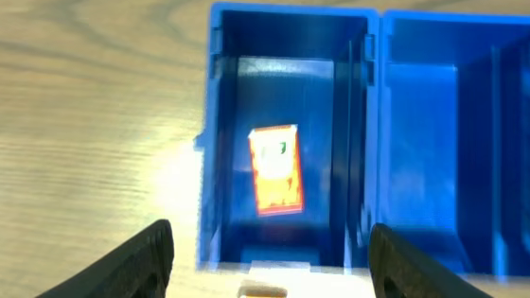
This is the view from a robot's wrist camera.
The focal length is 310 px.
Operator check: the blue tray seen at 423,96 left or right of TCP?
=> right
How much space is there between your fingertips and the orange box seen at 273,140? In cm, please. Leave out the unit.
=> 11.8
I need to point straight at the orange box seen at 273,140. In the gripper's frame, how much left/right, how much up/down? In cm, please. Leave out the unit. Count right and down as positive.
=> [-0.1, 2.7]
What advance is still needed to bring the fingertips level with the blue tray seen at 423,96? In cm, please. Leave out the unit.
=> 17.0
